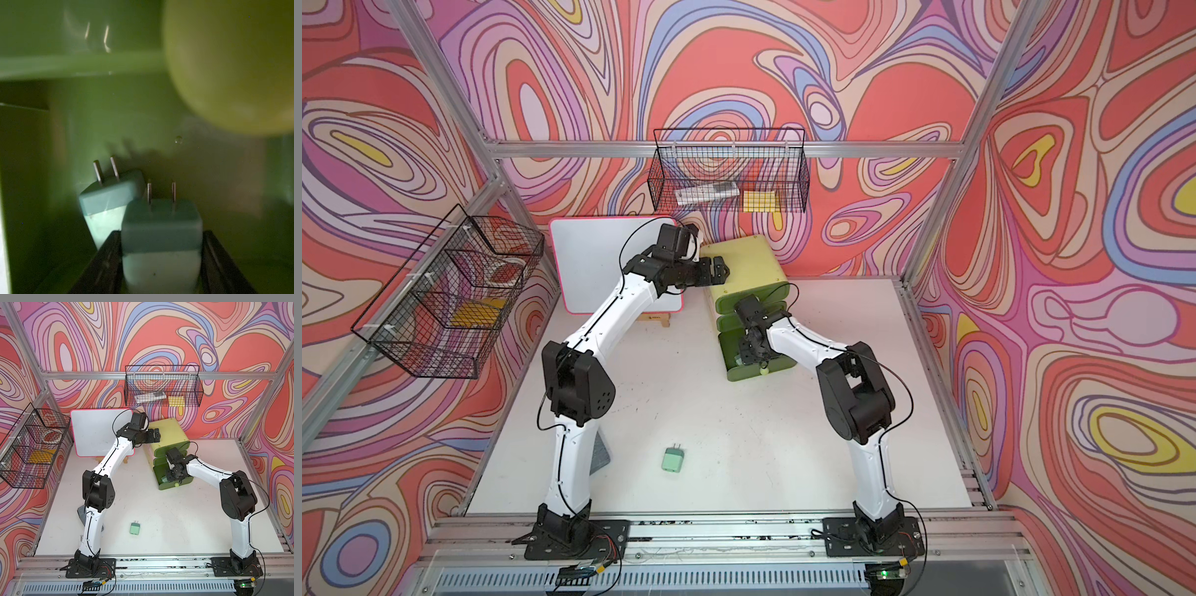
[request] How far does the camera sit from the mint plug @ x=161, y=244?
[reply] 76 millimetres.
[request] Range to the point at x=58, y=252?
[reply] 144 millimetres.
[request] Of the point at x=157, y=283 and the point at x=2, y=261, which is a longer way from the camera?
[reply] The point at x=2, y=261.
